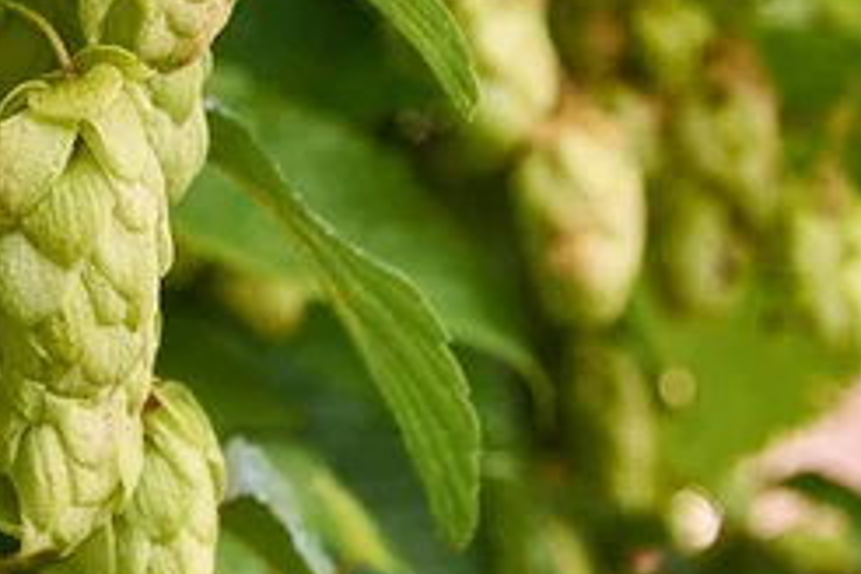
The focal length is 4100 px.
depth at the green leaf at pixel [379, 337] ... 0.521 m.
